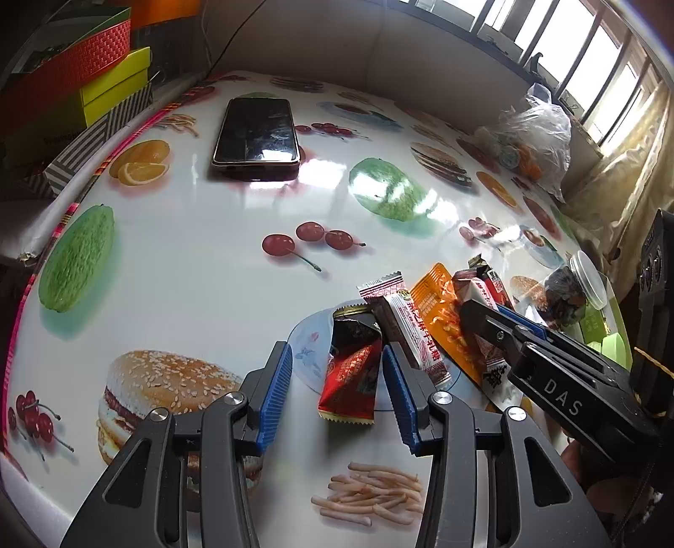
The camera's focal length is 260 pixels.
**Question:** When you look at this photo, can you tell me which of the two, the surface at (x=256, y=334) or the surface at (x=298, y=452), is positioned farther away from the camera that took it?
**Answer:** the surface at (x=256, y=334)

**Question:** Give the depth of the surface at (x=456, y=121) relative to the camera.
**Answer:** 439 mm

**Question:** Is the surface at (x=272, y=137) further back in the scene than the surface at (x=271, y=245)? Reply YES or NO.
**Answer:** YES

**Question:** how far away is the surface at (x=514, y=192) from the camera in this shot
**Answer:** 336 mm

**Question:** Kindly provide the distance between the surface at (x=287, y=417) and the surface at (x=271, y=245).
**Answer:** 102 mm

